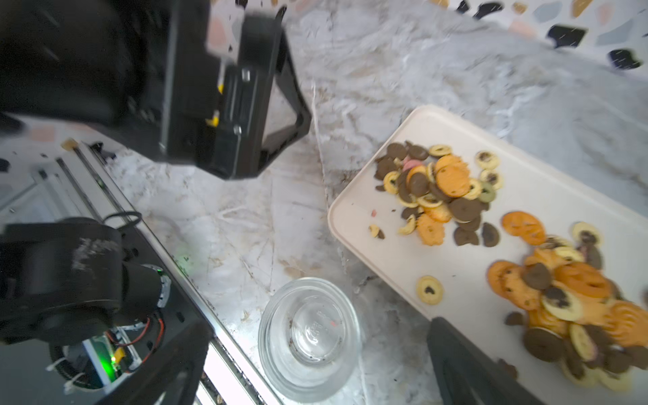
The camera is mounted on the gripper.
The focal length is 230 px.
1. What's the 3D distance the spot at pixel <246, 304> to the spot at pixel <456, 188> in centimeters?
about 30.2 centimetres
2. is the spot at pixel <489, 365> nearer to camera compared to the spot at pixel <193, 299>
yes
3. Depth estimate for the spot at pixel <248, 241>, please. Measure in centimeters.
about 31.5 centimetres
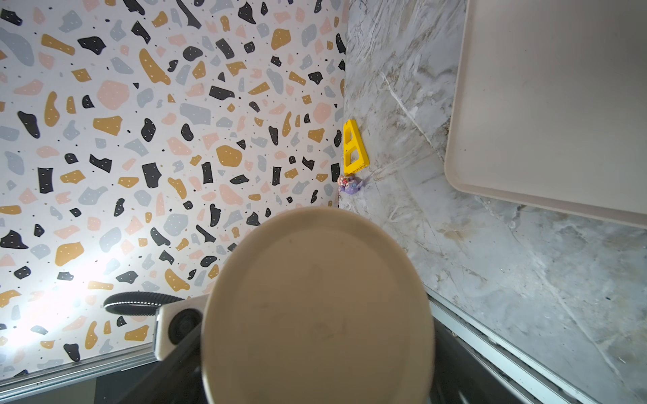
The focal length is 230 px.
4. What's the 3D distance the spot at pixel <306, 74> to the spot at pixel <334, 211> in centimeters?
about 65.7 centimetres
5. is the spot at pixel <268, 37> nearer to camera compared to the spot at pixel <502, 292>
no
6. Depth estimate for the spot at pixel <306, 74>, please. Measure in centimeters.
about 64.7 centimetres
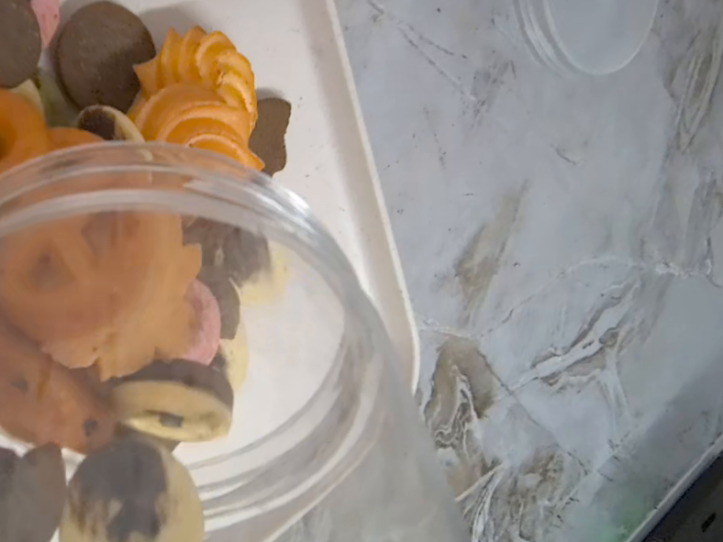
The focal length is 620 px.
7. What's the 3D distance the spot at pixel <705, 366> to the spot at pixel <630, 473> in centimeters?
about 8.3 centimetres
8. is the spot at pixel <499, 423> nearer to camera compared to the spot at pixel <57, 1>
no
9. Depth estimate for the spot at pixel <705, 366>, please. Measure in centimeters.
about 44.6 centimetres
